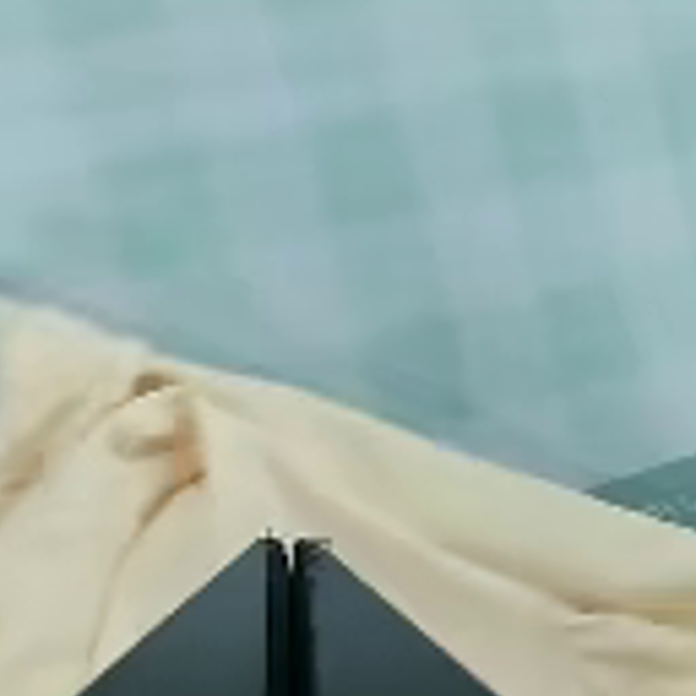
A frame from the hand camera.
**Question:** Tell me how far into the scene the spot at pixel [459, 122] sits, measured from the camera. Measure in centimetres. Just the number.
**Answer:** 47.9

**Question:** How big is the depth gap between the spot at pixel [492, 258] and the spot at pixel [24, 628] in centimetres? Just the number.
**Answer:** 8.2

**Question:** Estimate how far from the lens the spot at pixel [209, 421] is. Measure in centimetres. Just the number.
**Answer:** 41.9

**Question:** Ranking the spot at pixel [154, 405] and the spot at pixel [470, 459] by distance from the camera, which comes out farther?
**Answer:** spot at pixel [470, 459]

**Question:** Quick one: depth of the spot at pixel [486, 459] in centimetres? Just the number.
**Answer:** 49.1

